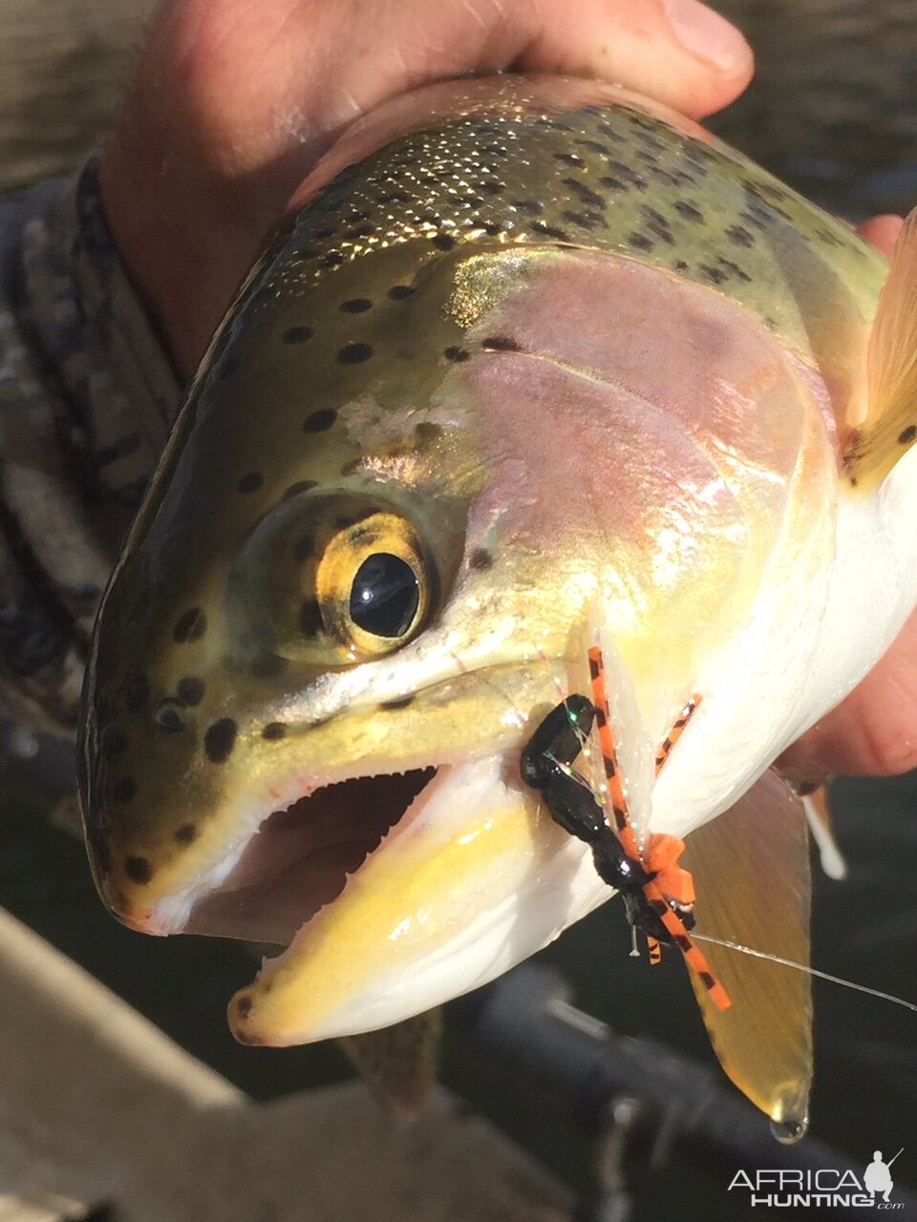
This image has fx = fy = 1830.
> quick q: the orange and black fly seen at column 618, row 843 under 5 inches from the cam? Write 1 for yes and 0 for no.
0
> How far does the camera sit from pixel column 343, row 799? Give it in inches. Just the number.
9.8
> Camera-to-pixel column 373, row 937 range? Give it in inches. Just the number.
9.0
